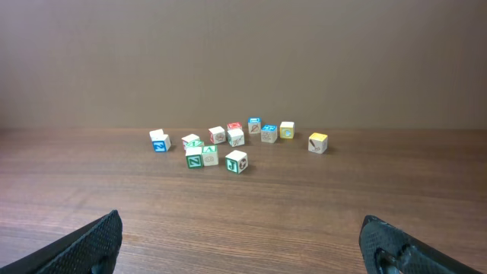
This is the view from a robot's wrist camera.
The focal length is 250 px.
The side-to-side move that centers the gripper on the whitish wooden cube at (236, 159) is 1.1 cm to the left.
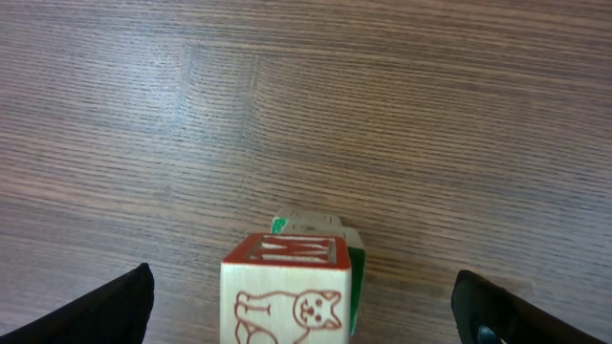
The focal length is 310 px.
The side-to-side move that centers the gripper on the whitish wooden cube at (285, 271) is 0.4 cm to the left.
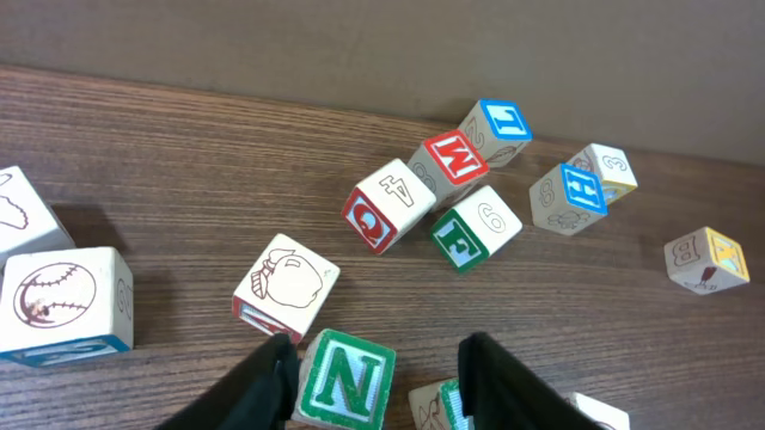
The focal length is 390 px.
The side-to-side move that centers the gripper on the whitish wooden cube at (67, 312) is 9.8 cm to the left.
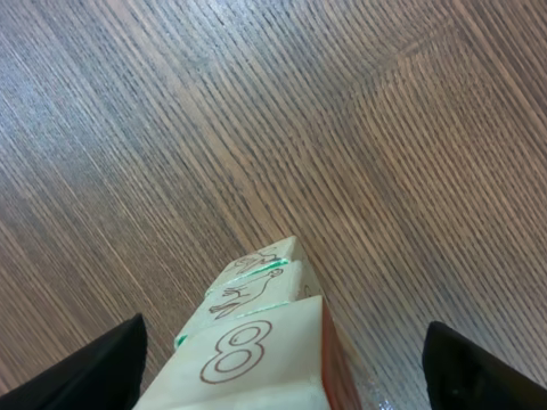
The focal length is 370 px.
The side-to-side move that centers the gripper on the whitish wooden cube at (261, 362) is 0.3 cm to the left.
